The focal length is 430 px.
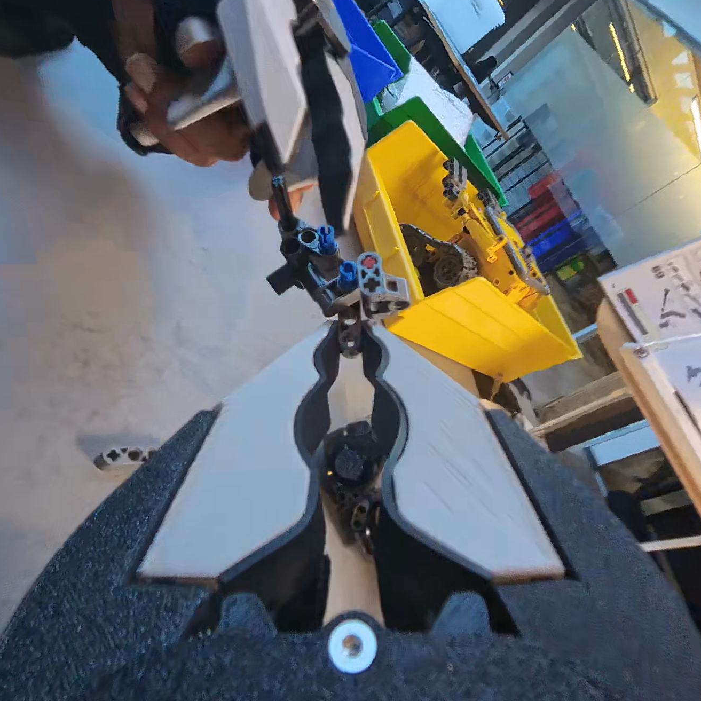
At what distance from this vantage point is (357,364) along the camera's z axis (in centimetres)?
34.5

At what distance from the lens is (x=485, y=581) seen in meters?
0.06

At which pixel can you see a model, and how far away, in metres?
(338,270), 0.137 metres

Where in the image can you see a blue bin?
[360, 38]

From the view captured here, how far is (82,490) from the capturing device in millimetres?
160

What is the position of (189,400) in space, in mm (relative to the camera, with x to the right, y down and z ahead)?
(-80, 26, 214)

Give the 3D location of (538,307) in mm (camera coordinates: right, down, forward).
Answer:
(260, -57, 588)

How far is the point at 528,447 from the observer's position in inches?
3.33

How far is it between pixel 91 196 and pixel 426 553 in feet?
0.82

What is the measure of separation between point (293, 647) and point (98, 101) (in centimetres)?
32.9

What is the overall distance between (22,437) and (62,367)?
0.110 feet

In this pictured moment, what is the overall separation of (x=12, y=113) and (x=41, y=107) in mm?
21

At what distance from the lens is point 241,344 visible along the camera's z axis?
260 millimetres

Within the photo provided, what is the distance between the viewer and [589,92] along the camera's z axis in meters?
4.85

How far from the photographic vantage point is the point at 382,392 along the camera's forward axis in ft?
0.34

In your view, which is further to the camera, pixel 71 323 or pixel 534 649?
pixel 71 323

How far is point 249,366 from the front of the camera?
25.6 cm
